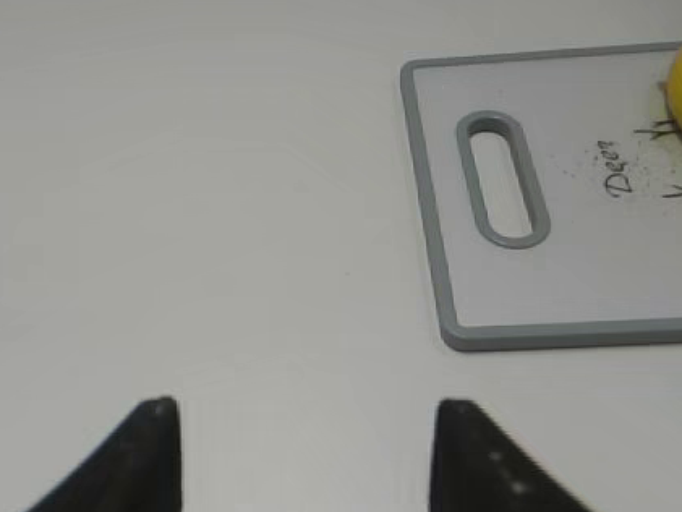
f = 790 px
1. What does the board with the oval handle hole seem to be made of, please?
Plastic, it seems
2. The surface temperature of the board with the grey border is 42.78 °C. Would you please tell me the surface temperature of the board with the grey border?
The board's surface temperature is 42.78 °C.
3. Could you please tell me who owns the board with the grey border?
I'm afraid the photo can't show who owns the board.
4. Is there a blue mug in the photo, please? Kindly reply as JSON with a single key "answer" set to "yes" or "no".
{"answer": "no"}
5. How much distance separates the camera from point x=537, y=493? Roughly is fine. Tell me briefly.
It's 9 centimetres away.
